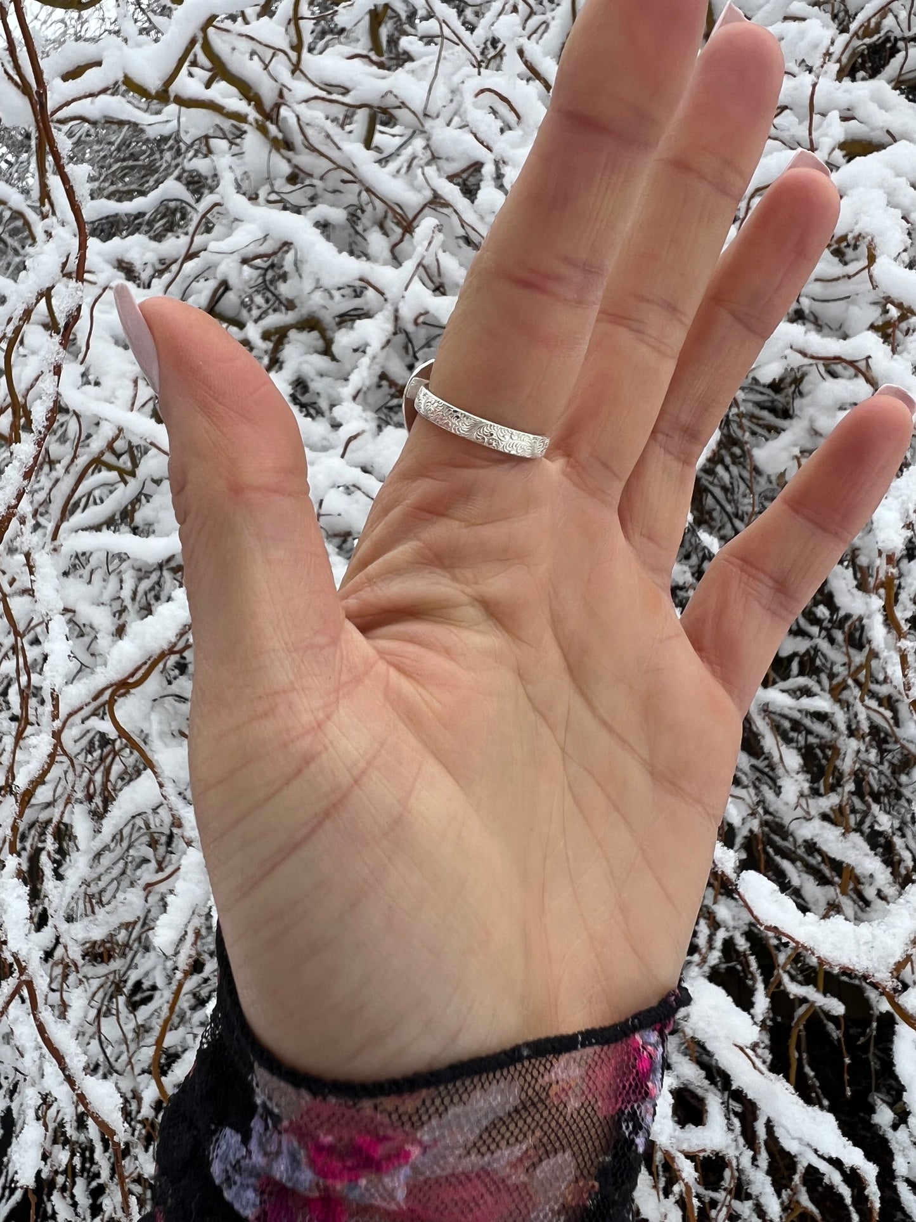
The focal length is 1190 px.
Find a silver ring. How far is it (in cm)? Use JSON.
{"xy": [466, 419], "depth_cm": 16.2}
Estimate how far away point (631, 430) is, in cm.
18.2
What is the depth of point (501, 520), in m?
0.17
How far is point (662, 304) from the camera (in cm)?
18.4
